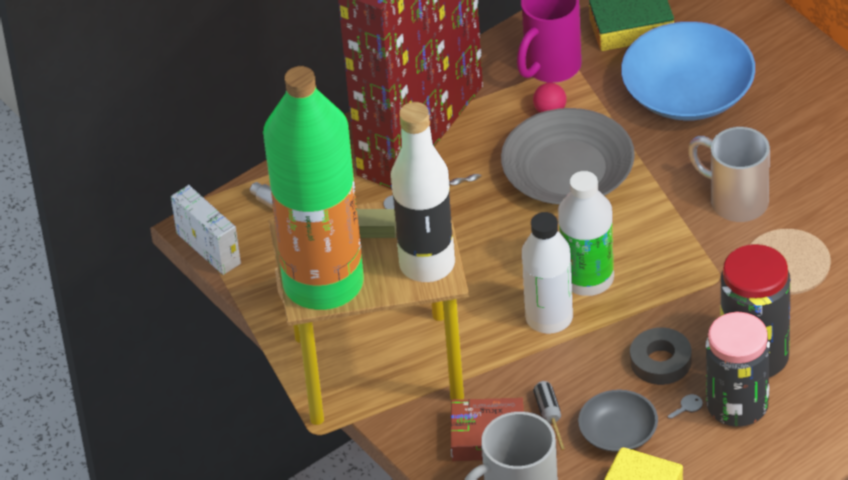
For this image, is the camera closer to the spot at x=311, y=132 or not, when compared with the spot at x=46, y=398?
Yes.
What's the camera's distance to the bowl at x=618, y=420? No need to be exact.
Around 4.3 metres.
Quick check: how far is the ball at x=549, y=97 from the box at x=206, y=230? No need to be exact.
Around 0.5 metres.
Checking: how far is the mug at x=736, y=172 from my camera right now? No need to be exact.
Around 4.4 metres.
